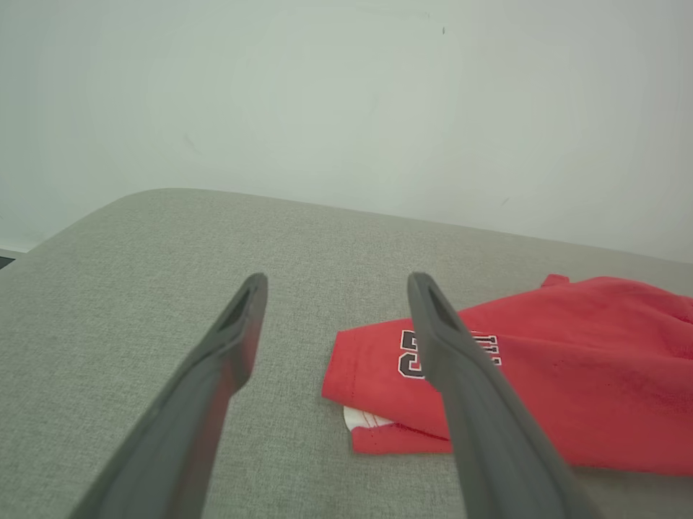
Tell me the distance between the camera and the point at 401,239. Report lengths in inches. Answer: 16.0 inches
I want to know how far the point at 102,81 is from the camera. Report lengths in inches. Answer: 22.7 inches
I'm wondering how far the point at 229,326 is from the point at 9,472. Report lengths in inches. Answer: 6.9 inches
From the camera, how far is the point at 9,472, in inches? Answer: 6.0 inches
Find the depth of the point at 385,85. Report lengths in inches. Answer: 22.6 inches
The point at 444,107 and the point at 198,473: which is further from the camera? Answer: the point at 444,107
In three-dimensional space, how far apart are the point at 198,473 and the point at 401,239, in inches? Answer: 14.3 inches
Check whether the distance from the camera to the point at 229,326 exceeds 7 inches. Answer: no
